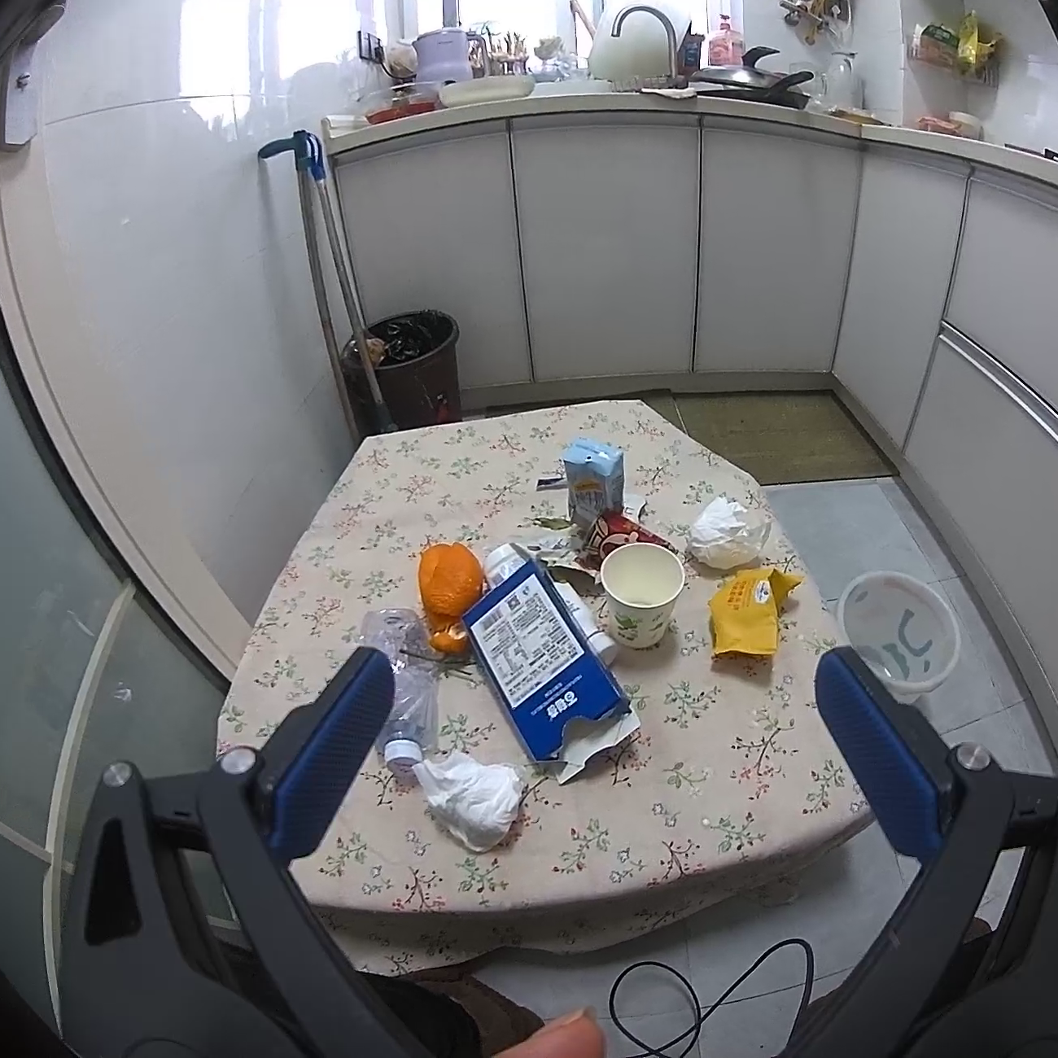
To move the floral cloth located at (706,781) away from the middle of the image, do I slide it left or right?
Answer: right
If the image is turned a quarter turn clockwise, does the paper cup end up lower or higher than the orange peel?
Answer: lower
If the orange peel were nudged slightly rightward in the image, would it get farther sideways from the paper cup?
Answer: no
